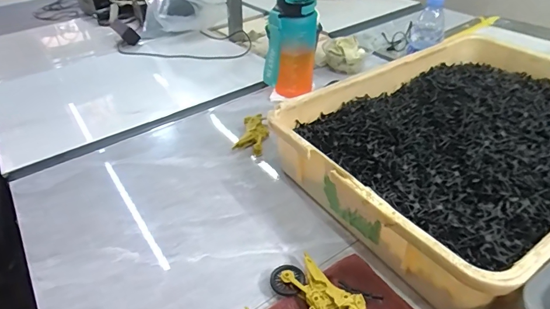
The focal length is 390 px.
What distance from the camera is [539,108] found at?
62.7 centimetres

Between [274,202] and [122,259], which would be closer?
[122,259]

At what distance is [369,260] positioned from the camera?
47.7 centimetres

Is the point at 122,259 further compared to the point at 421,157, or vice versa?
the point at 421,157

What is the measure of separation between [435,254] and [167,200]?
0.36 meters

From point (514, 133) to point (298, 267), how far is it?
1.194 ft

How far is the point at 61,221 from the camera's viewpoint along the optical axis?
53.0cm

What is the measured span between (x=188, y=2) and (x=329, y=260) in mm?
820

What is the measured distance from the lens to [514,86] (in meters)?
0.68

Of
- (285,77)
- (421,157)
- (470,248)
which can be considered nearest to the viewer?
(470,248)

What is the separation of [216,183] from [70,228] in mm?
212

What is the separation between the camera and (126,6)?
115.7 cm

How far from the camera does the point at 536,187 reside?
49.3 cm

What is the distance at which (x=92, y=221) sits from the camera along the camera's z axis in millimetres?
528

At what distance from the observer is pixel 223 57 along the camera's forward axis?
93.5 cm

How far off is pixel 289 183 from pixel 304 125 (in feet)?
0.30

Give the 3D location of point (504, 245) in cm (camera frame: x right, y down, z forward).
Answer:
(24.5, 9.6, 43.4)

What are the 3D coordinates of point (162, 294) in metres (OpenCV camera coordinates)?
(-0.130, 0.160, 0.443)

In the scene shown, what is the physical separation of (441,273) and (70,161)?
0.56 m

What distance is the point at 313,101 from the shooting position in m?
0.60

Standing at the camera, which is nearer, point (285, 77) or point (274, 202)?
point (274, 202)

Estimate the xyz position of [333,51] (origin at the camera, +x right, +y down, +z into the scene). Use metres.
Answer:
(0.122, -0.219, 0.817)

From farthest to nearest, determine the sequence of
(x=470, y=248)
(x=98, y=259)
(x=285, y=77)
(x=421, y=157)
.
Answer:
(x=285, y=77), (x=421, y=157), (x=98, y=259), (x=470, y=248)
